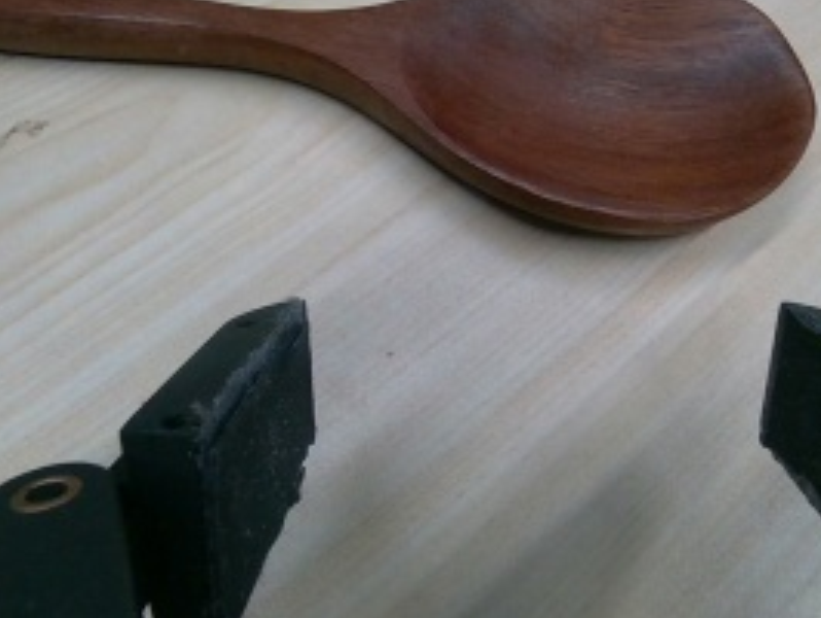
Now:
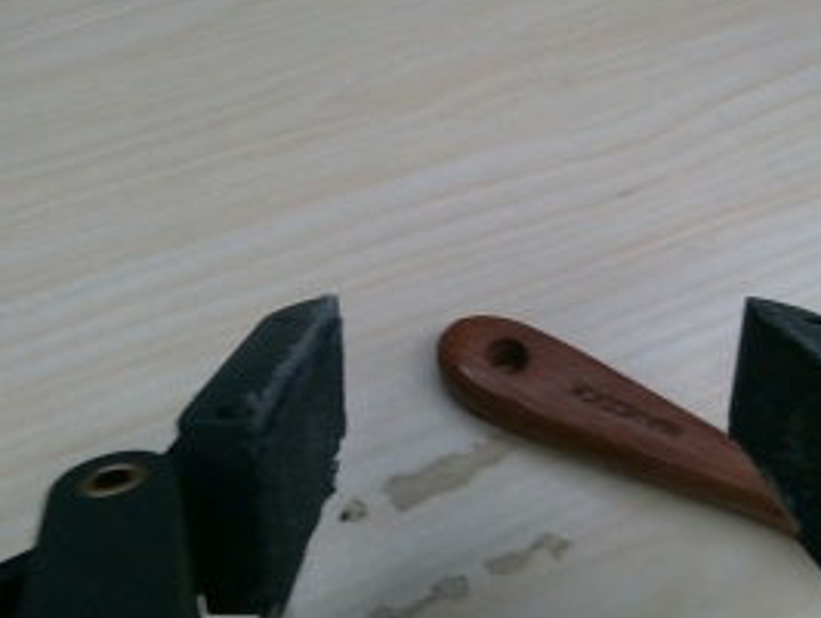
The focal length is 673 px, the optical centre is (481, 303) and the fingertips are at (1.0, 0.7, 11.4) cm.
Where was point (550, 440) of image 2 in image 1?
[34, 49]
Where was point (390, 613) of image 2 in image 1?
out of view
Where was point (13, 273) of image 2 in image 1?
out of view
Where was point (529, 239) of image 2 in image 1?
out of view
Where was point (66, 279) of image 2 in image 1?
out of view
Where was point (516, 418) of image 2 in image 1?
out of view
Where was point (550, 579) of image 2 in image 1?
[25, 151]
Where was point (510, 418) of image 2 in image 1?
out of view
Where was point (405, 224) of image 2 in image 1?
out of view
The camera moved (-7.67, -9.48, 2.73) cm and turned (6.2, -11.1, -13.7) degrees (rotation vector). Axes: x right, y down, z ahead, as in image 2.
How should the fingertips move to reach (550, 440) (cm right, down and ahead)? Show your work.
Match in image 1: (34, 49)
Lens distortion: small
Without the rotation = (34, 49) rotated by (-6.2, 11.1, 13.7) degrees = (267, 76)
Shift in y = 76 − 440 = -364 px
Pixels from centre = 76 − 303 = -227 px
Depth = (focal length × move down − pixels from centre × move ahead) ÷ shift = (673 × (-9.48) − (-227) × 2.73) ÷ (-364) = (-6380.04 − (-619.71)) ÷ (-364) = -5760.33 ÷ (-364) = 15.8 cm
Right of the camera = (x − centre x) × depth ÷ focal length = (550 − 481) × 15.8 ÷ 673 = 1.6 cm
Down from the camera = (y − centre y) × depth ÷ focal length = (440 − 303) × 15.8 ÷ 673 = 3.2 cm
From the fingertips = (right, down, depth) − fingertips = (1.6, 3.2, 15.8) − (1.0, 0.7, 11.4) = (0.6, 2.5, 4.4) cm
Between the fingers? no
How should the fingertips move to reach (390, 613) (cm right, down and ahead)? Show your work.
Match in image 1: out of view, so can't triangulate
Depth by eye ≈ 13.8 cm
Right of the camera = (x − centre x) × depth ÷ focal length = (390 − 481) × 13.8 ÷ 673 = -1.9 cm
Down from the camera = (y − centre y) × depth ÷ focal length = (613 − 303) × 13.8 ÷ 673 = 6.4 cm
From the fingertips = (right, down, depth) − fingertips = (-1.9, 6.4, 13.8) − (1.0, 0.7, 11.4) = (-2.9, 5.7, 2.4) cm
Between the fingers? no
